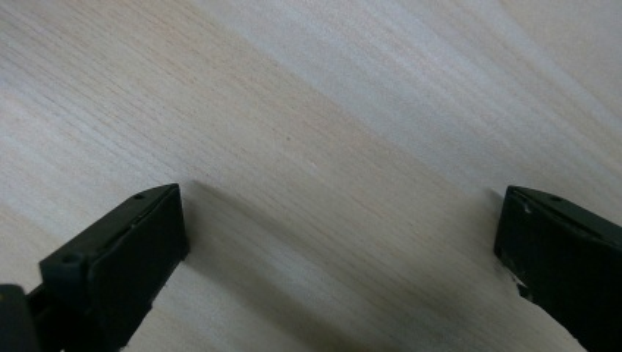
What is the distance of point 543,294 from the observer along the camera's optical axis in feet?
0.23

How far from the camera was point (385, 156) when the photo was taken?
0.314ft

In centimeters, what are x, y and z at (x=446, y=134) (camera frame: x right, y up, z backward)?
(4.1, 1.2, -9.5)

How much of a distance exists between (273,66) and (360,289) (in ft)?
0.24

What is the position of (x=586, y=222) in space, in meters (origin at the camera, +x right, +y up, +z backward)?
(0.056, -0.009, -0.064)

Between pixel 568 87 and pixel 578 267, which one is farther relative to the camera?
pixel 568 87

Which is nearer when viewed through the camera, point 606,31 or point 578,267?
point 578,267

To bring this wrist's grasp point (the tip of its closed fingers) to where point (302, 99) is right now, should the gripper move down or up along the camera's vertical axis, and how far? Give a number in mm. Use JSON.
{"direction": "up", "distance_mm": 29}

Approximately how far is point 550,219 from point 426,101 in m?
0.04

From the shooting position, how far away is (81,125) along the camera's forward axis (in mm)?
96

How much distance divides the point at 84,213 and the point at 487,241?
124mm

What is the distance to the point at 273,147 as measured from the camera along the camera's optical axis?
9.6 centimetres

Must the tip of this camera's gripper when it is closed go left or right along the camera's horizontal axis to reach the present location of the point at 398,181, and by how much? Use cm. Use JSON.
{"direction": "right", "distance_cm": 1.8}

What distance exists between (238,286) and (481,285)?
0.07 meters

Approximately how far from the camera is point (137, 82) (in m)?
0.10

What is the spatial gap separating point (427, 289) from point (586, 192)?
0.184 ft

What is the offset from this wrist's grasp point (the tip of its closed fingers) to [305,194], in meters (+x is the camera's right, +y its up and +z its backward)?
(-0.010, 0.001, 0.016)

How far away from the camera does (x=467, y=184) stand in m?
0.10

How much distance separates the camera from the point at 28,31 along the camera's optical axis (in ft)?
0.31

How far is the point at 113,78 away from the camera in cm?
9.5

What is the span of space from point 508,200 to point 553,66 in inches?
1.79

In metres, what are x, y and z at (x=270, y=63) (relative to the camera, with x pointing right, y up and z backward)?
(-0.012, 0.033, -0.094)

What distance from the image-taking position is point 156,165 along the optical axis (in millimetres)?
96

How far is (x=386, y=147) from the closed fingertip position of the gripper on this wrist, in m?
0.03
